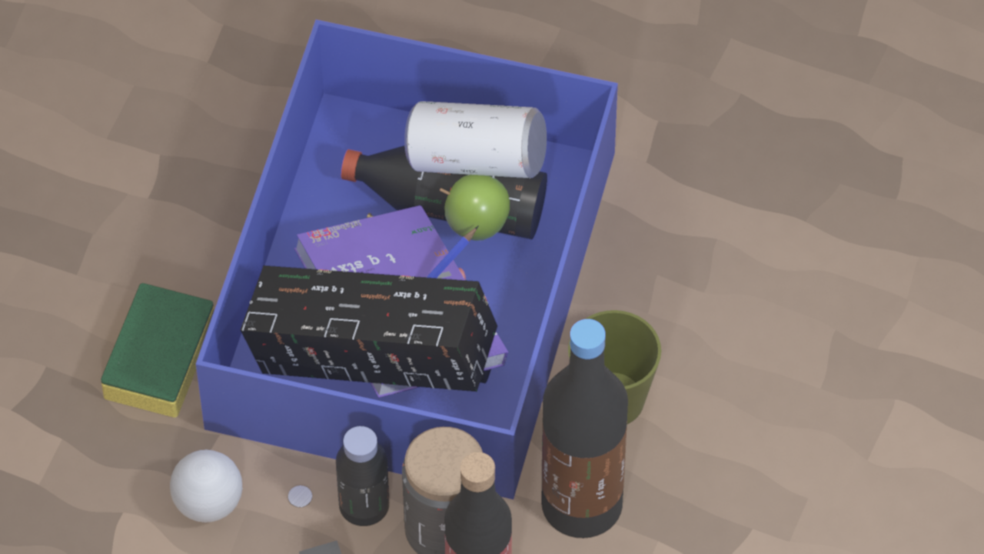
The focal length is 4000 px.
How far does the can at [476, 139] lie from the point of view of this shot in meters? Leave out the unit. 3.74
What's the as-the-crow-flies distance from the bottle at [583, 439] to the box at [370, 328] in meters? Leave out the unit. 0.23
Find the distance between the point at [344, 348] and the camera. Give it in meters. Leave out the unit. 3.63
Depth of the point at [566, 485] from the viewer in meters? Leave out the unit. 3.62
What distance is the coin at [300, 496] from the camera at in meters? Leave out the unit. 3.71
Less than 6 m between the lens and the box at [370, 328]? yes
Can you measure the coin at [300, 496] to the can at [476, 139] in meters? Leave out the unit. 0.37
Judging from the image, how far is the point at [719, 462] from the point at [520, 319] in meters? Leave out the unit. 0.24
